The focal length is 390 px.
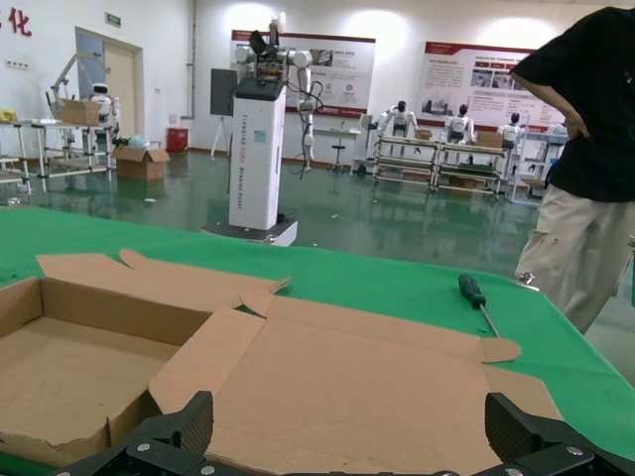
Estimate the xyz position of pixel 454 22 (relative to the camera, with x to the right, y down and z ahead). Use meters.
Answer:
(2.120, -3.422, 6.036)

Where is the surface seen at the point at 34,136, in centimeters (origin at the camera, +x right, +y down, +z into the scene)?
(-326.1, -118.9, 439.0)

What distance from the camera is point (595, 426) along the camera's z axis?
0.396m

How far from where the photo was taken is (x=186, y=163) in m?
6.364

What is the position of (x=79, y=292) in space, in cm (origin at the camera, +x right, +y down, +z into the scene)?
(-29.0, 6.2, 46.5)

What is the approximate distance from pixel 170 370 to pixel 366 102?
661.9 cm

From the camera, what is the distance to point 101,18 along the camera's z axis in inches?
209.27

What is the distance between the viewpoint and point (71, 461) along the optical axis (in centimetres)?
26.1

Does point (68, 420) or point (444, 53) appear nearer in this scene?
point (68, 420)

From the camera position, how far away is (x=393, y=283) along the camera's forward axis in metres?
0.700

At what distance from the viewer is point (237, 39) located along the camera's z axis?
21.297ft

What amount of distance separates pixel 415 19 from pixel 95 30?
15.412 feet

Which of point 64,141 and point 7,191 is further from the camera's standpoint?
point 64,141

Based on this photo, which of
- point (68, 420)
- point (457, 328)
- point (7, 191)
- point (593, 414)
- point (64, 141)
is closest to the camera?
point (68, 420)

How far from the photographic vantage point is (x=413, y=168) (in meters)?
6.146

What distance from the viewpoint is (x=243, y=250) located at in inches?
30.93

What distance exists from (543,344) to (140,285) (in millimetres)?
559

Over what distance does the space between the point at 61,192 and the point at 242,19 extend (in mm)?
4157

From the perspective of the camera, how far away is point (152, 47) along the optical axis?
6.078m

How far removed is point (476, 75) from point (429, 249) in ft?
13.350

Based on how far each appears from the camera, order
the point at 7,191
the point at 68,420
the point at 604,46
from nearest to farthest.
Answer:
the point at 68,420
the point at 604,46
the point at 7,191

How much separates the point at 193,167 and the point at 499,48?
513.3cm

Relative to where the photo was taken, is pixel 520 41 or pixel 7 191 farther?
pixel 520 41
